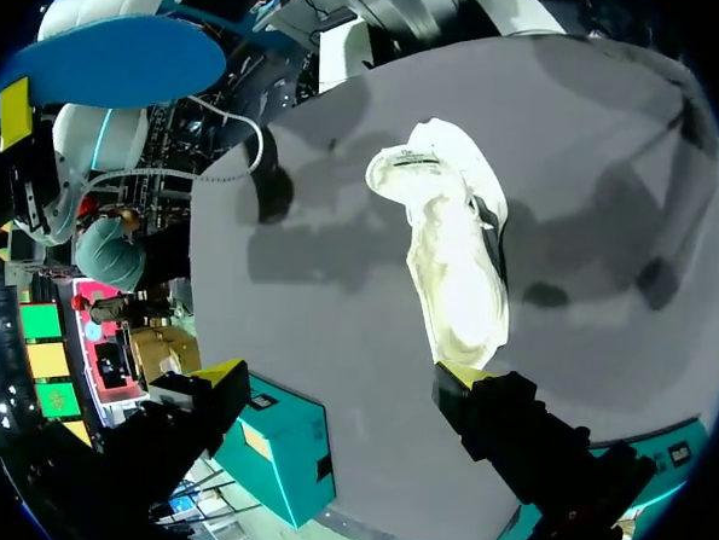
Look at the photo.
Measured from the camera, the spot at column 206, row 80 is 0.127 metres away.
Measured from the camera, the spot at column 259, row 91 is 1.809 metres away.
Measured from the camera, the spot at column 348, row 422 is 0.403 metres away.
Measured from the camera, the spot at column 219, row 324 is 0.647 metres away.
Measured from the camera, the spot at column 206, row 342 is 0.721 metres away.
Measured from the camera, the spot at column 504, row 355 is 0.268 metres away.
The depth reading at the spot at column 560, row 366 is 0.225 metres.
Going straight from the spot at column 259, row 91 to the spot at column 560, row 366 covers 2.650 metres.
